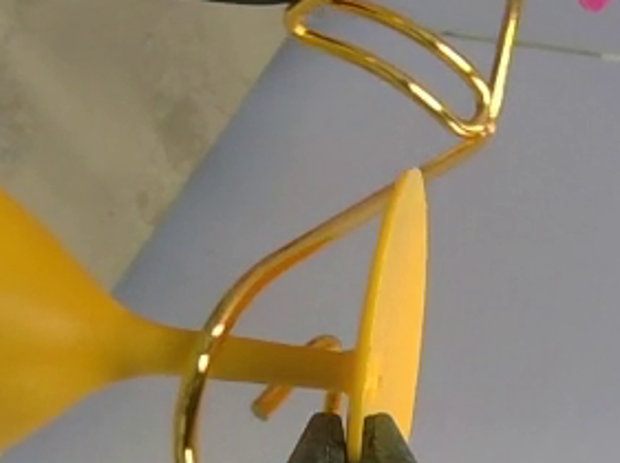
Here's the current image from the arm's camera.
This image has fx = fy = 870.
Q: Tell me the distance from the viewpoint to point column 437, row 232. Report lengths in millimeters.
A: 562 mm
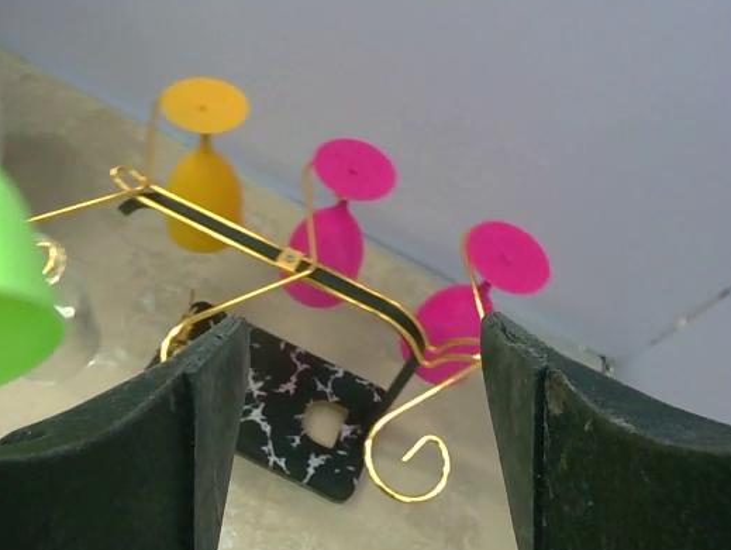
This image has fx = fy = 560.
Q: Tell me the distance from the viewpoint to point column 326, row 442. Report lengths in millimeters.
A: 620 mm
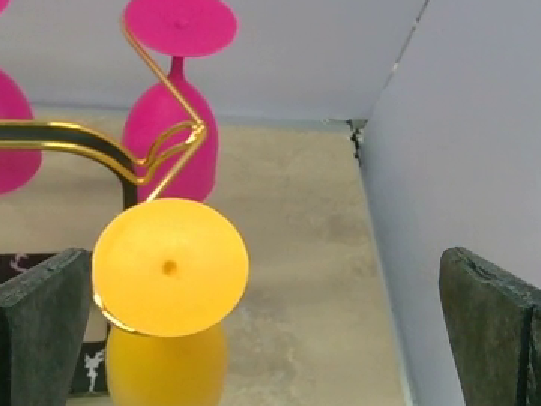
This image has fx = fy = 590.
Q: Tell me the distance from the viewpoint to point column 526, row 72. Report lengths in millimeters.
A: 485 mm
